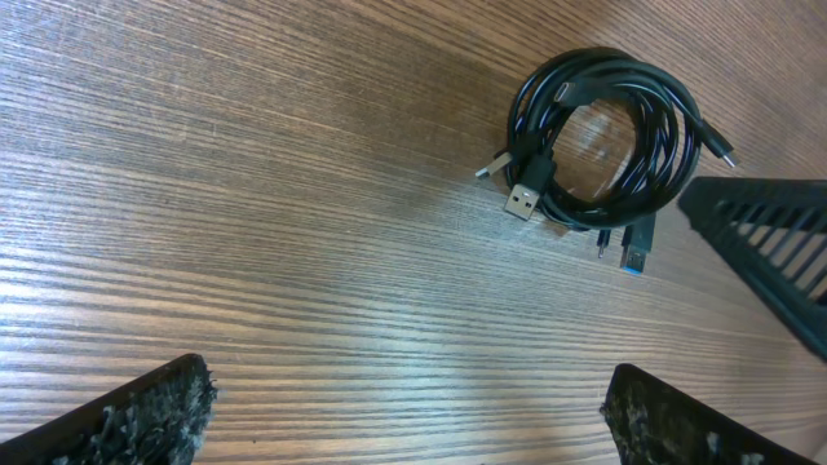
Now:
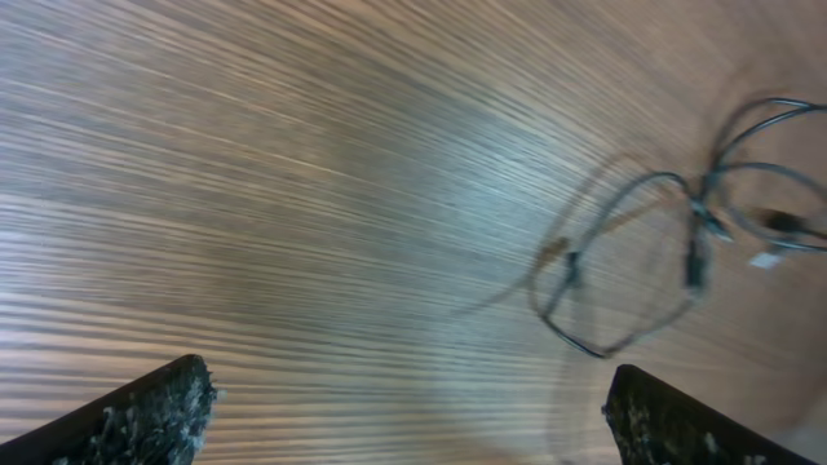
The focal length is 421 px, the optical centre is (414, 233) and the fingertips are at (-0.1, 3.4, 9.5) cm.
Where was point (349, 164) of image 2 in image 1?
[341, 119]
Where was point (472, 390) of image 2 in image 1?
[486, 355]
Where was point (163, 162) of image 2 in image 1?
[161, 119]
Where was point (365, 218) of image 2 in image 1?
[358, 173]
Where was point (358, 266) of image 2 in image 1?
[358, 223]
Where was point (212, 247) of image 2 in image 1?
[215, 204]
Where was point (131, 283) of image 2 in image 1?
[140, 240]
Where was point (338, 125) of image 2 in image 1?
[326, 79]
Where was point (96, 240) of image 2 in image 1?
[104, 198]
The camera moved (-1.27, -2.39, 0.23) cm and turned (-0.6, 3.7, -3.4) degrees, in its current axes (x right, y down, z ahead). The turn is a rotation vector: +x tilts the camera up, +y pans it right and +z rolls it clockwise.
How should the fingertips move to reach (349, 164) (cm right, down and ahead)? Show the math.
Match in image 1: (341, 119)
Lens distortion: small
With the camera's turn undone = (341, 119) rotated by (0.6, -3.7, 3.4) degrees = (320, 108)
Shift in y = 108 - 164 = -56 px
Pixels from centre = 108 - 233 = -125 px
Depth = (focal length * move down - pixels from centre * move ahead) / shift = (421 * (-2.39) - (-125) * 0.23) / (-56) = (-1006.19 - (-28.75)) / (-56) = -977.44 / (-56) = 17.5 cm
Right of the camera = (x - centre x) * depth / focal length = (349 - 414) * 17.5 / 421 = -2.7 cm
Down from the camera = (y - centre y) * depth / focal length = (164 - 233) * 17.5 / 421 = -2.9 cm
From the fingertips = (right, down, depth) - fingertips = (-2.7, -2.9, 17.5) - (-0.1, 3.4, 9.5) = (-2.6, -6.3, 8.0) cm
Would closing now pinch that exact spot? no
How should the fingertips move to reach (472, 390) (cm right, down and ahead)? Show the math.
Match in image 1: (486, 355)
Lens distortion: small
With the camera's turn undone = (486, 355) rotated by (0.6, -3.7, 3.4) degrees = (451, 352)
Shift in y = 352 - 390 = -38 px
Pixels from centre = 352 - 233 = 119 px
Depth = (focal length * move down - pixels from centre * move ahead) / shift = (421 * (-2.39) - 119 * 0.23) / (-38) = (-1006.19 - 27.37) / (-38) = -1033.56 / (-38) = 27.2 cm
Right of the camera = (x - centre x) * depth / focal length = (472 - 414) * 27.2 / 421 = 3.7 cm
Down from the camera = (y - centre y) * depth / focal length = (390 - 233) * 27.2 / 421 = 10.1 cm
From the fingertips = (right, down, depth) - fingertips = (3.7, 10.1, 27.2) - (-0.1, 3.4, 9.5) = (3.8, 6.7, 17.7) cm
Would closing now pinch that exact spot? no
